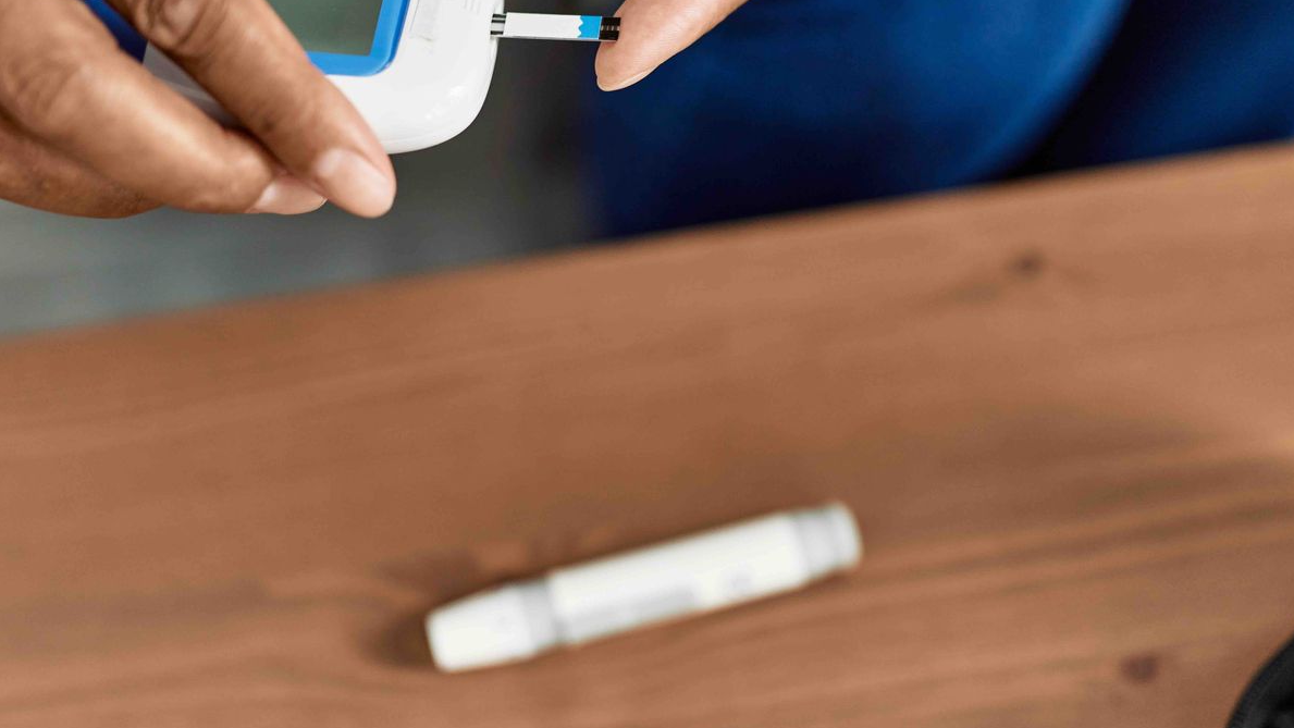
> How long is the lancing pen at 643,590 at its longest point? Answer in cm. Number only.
9.7
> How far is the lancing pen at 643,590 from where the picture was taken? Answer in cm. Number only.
35.1
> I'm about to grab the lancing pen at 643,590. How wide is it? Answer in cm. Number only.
1.6
